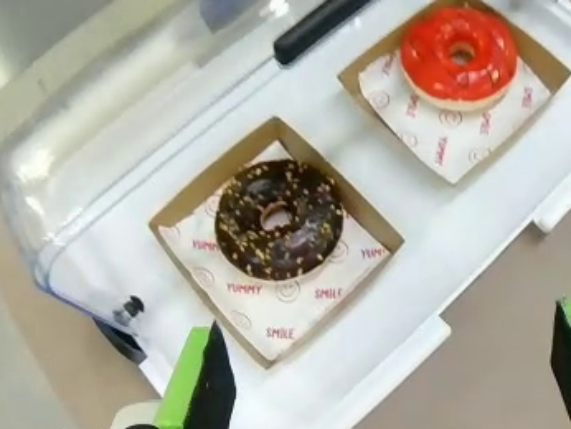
gripper aperture needed for the chocolate donut at pixel (283,251) (inches)? Reply in plain English.
It's about 3.6 in across.

gripper aperture needed for the red-glazed donut at pixel (459,51) (inches)? Reply in plain English.
It's about 3.7 in across.

whats closer to the camera the chocolate donut at pixel (283,251) or the red-glazed donut at pixel (459,51)
Reply in plain English.
The chocolate donut, I think.

